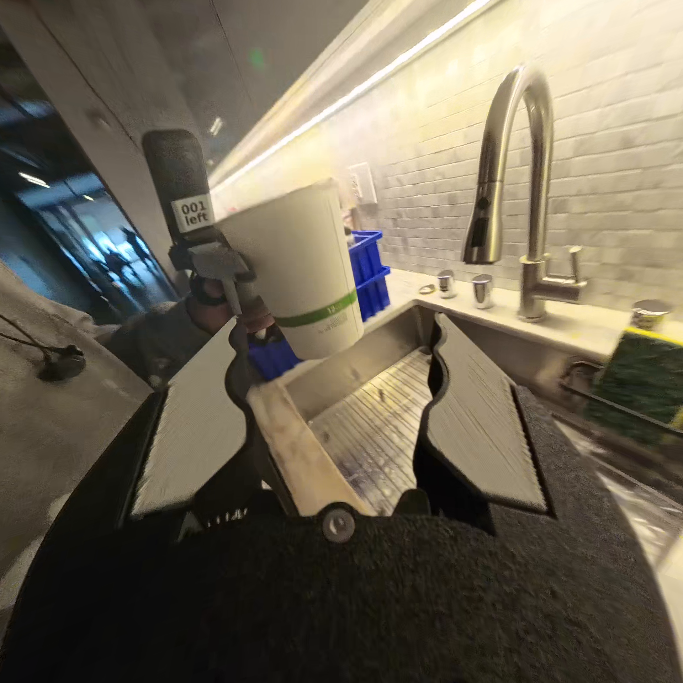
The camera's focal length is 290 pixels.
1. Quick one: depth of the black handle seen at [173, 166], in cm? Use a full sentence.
Looking through the camera, the black handle seen at [173, 166] is about 25.0 cm away.
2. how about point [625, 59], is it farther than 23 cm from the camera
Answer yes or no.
yes
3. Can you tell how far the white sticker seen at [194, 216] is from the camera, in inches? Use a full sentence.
From where the picture was taken, the white sticker seen at [194, 216] is about 11.0 in away.
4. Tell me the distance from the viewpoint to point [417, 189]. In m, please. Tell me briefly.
Point [417, 189] lies at roughly 0.735 m from the camera.
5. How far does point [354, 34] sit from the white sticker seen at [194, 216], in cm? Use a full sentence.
The distance of the white sticker seen at [194, 216] from point [354, 34] is about 26.3 cm.
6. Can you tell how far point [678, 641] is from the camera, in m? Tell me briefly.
Point [678, 641] appears at a camera distance of 0.224 m.
